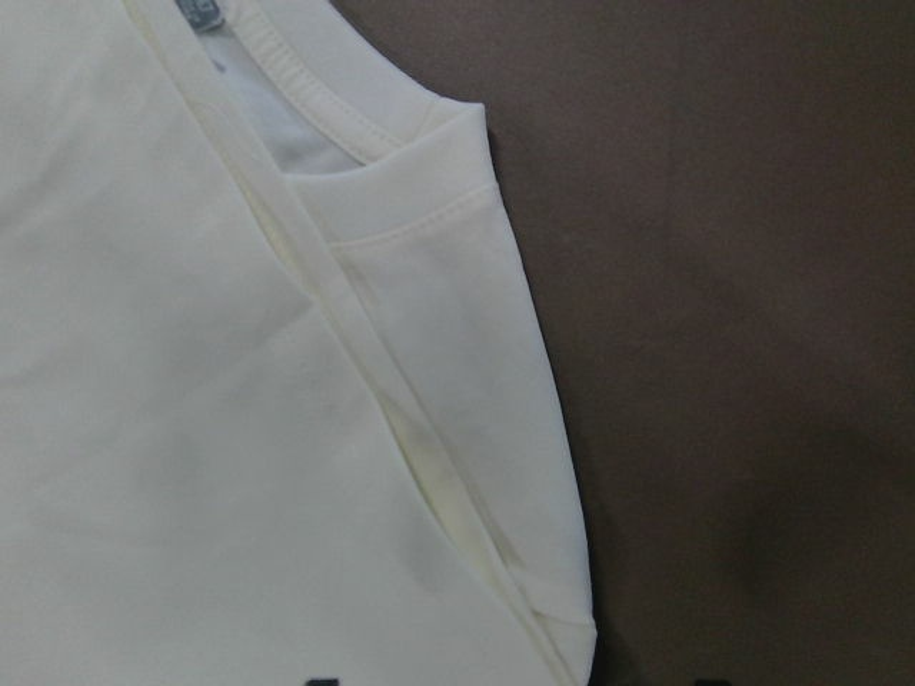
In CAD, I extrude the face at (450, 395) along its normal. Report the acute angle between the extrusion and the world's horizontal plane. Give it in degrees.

88 deg

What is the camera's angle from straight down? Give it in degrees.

13 deg

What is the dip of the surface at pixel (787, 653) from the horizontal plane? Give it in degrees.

0 deg

